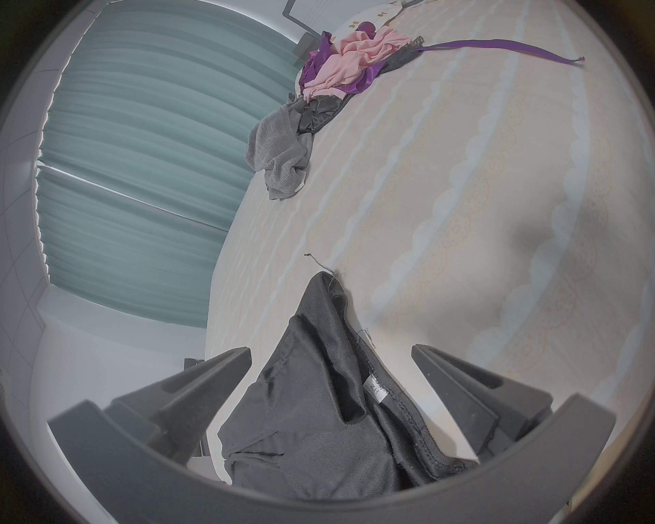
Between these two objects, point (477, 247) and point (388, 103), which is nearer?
point (477, 247)

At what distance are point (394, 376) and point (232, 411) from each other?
44.3 centimetres

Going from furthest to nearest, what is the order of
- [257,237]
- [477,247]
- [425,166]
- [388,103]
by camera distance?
[257,237] → [388,103] → [425,166] → [477,247]

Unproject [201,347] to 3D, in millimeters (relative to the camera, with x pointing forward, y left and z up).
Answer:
(1973, 1724, -1180)

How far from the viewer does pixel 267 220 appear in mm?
424

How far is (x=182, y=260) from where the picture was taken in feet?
4.79

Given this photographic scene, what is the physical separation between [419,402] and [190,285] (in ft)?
7.34

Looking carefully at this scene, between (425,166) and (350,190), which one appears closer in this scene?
(425,166)

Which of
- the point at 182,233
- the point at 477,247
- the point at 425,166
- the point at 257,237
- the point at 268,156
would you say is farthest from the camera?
the point at 182,233

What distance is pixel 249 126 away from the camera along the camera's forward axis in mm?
1102

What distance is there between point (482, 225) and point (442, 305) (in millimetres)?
58

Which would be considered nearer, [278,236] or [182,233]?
[278,236]

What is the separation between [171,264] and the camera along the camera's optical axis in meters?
1.43

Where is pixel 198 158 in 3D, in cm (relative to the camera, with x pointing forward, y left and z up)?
(107.0, 100.6, 81.5)

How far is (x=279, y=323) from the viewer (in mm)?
245

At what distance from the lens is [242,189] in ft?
4.45

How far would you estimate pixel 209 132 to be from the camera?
3.281 feet

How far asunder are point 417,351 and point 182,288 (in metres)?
2.30

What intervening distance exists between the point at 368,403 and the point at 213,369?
11.1cm

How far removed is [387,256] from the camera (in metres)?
0.14

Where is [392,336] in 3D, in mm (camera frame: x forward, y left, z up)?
(120, -49, -54)

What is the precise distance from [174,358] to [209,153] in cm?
235.9

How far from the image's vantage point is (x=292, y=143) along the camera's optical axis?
0.34 m
